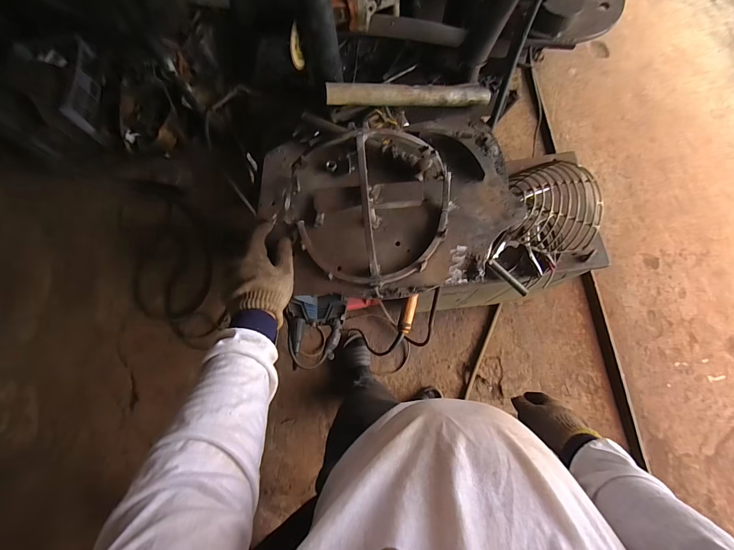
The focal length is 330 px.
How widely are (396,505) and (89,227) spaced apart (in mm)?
1647

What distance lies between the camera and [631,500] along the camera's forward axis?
346mm

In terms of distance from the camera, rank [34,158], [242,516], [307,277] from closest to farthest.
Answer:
[242,516]
[307,277]
[34,158]

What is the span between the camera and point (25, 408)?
117.5 cm

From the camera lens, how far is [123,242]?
1358 millimetres

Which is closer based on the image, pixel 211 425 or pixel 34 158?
pixel 211 425

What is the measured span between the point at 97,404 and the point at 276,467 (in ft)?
2.255

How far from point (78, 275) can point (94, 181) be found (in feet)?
1.270

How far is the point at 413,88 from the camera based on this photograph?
549 mm

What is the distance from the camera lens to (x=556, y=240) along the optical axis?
76.5 centimetres

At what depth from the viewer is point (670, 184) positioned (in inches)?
55.56

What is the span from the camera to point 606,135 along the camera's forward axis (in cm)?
140.9

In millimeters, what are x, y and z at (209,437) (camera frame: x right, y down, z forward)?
(-141, 146, 299)

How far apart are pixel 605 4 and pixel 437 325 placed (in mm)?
981

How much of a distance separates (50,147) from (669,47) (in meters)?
2.699

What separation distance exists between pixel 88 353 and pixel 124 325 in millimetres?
159

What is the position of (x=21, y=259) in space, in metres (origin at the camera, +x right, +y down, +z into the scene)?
(-1.373, -0.063, 1.320)

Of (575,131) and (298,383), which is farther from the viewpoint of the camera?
(575,131)

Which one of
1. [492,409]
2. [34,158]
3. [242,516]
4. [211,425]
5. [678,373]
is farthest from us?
[34,158]

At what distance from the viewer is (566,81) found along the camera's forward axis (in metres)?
1.440

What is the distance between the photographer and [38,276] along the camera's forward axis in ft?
4.323

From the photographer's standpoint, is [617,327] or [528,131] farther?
[528,131]

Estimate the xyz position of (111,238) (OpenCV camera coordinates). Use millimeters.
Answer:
(-1038, -147, 1352)
